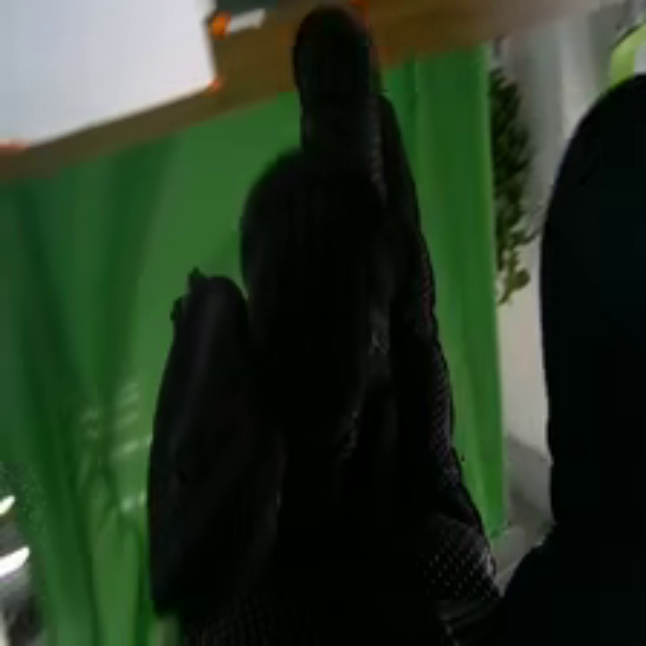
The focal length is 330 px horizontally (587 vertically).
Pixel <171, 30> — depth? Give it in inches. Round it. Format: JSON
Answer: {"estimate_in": 8}
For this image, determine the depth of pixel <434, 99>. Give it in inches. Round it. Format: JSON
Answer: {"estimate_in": 51}
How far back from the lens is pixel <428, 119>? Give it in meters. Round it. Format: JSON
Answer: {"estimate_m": 1.31}
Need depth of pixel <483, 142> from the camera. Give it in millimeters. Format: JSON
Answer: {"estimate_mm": 1309}
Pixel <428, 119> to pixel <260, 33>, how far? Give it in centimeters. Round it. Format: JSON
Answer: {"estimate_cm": 121}
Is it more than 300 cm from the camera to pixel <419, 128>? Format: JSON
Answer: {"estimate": false}
